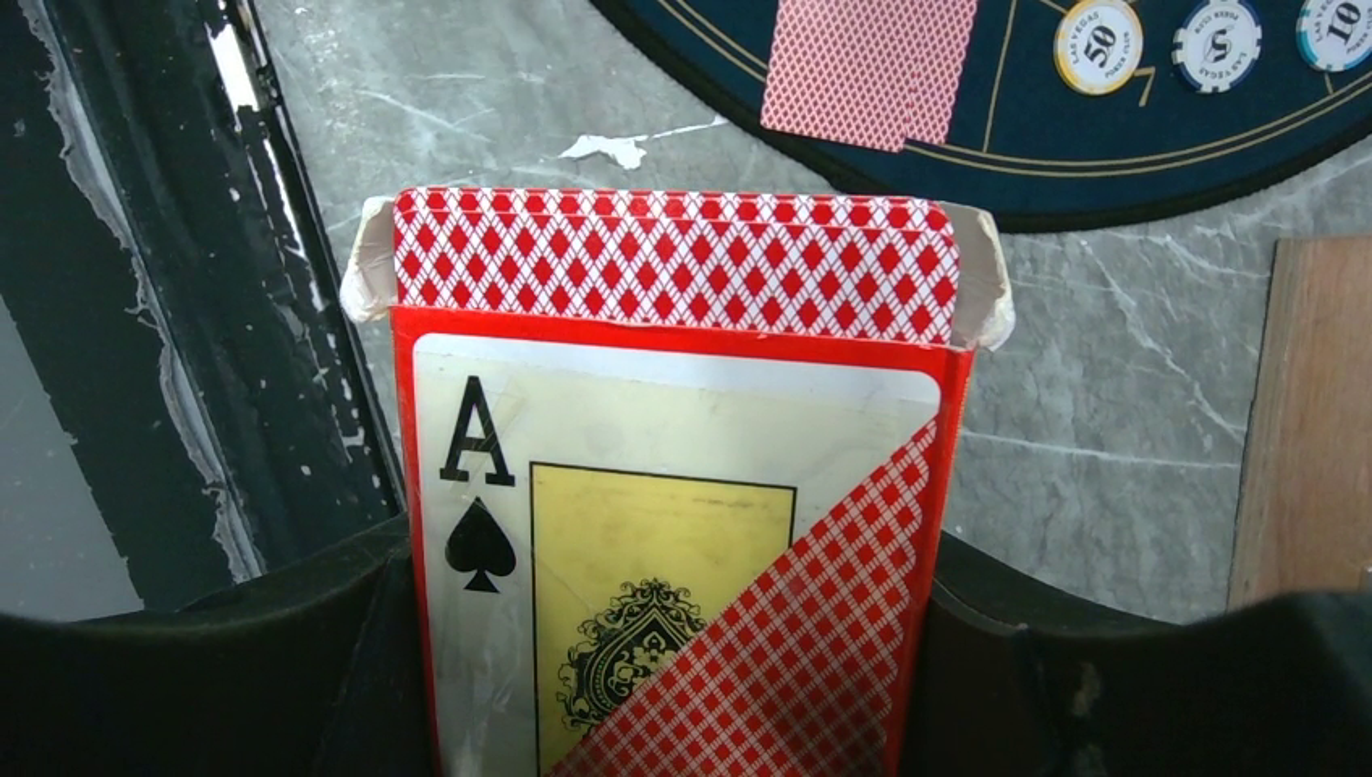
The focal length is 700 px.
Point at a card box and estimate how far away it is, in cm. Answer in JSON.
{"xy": [680, 486], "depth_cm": 8.1}
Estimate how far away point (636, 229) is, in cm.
7.5
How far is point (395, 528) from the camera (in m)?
0.100
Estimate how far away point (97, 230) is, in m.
0.276
